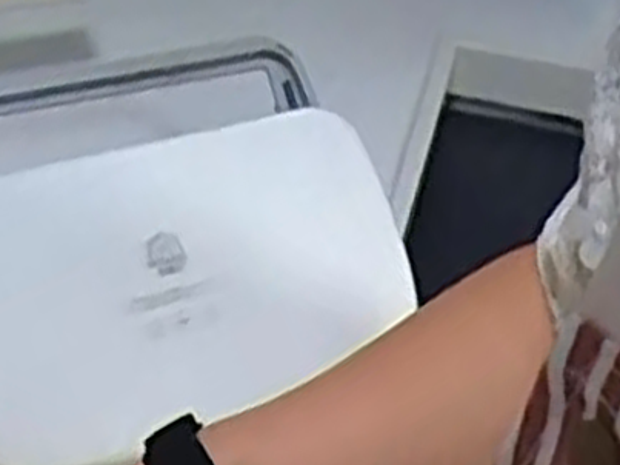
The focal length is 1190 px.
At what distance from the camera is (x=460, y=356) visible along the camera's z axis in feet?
1.427

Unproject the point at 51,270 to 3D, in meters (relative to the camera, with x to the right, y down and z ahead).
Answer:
(-0.129, 0.019, 0.586)

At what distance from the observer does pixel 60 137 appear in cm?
68.9

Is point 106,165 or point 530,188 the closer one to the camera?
point 106,165

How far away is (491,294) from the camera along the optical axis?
1.462 ft

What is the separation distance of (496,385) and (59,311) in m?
0.240

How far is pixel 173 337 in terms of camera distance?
606mm

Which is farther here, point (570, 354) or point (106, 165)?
point (106, 165)

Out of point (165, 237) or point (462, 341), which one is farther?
point (165, 237)

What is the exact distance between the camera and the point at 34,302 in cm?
57.5

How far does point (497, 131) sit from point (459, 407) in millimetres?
510

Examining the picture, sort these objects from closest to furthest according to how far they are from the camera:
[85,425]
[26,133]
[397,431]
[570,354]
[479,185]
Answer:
[570,354] → [397,431] → [85,425] → [26,133] → [479,185]

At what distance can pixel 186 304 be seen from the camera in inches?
24.06

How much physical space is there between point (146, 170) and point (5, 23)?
23.9 cm

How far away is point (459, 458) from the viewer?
1.432ft

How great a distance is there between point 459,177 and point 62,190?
0.392m

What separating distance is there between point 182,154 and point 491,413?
0.255 m

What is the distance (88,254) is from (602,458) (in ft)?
1.265

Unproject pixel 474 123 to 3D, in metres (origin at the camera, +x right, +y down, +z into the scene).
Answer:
(0.123, -0.082, 0.909)

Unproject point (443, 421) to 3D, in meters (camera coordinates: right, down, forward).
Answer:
(0.048, 0.068, 0.433)

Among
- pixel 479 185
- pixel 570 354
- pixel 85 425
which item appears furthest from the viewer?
pixel 479 185

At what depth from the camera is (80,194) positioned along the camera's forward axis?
1.990ft

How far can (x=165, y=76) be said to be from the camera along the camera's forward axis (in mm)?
685
